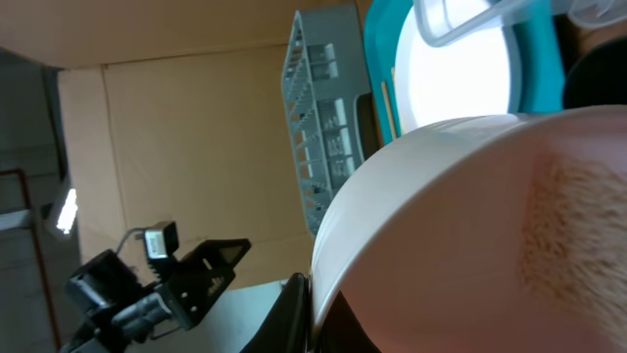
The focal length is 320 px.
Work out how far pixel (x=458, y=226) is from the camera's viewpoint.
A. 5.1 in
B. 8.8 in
A.
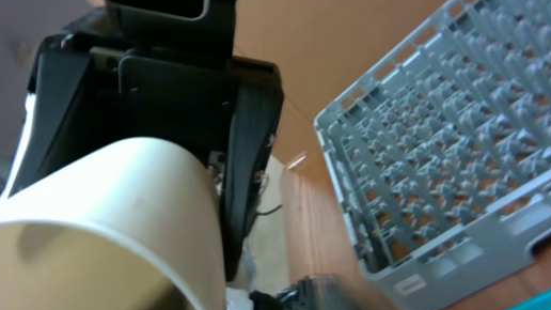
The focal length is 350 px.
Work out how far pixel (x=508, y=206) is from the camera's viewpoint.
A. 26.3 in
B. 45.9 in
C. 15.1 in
C.
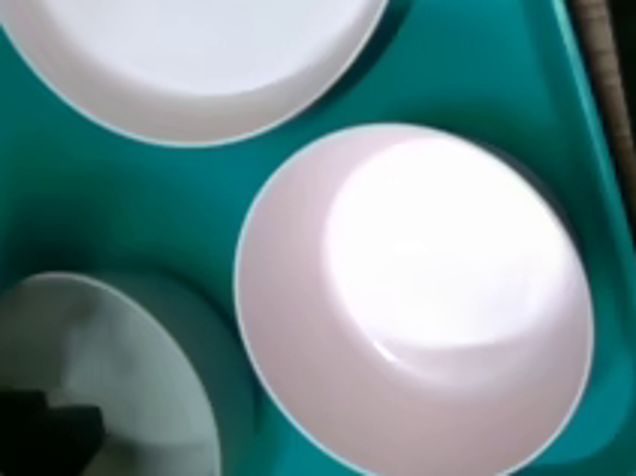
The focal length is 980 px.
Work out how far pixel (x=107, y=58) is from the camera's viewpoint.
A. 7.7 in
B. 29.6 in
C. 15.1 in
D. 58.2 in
C.
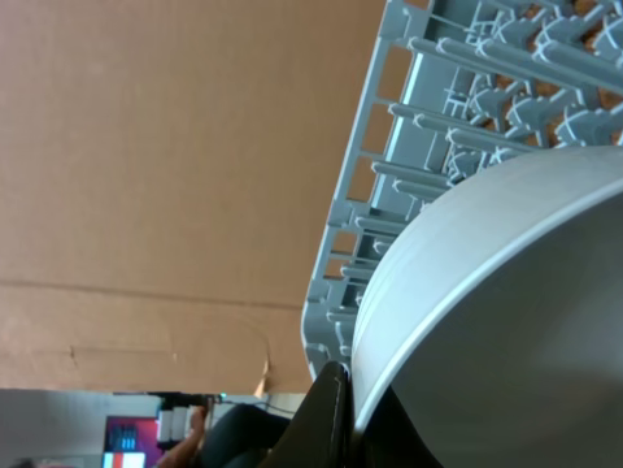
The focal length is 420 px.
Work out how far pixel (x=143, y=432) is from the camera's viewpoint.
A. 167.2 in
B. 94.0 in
B.
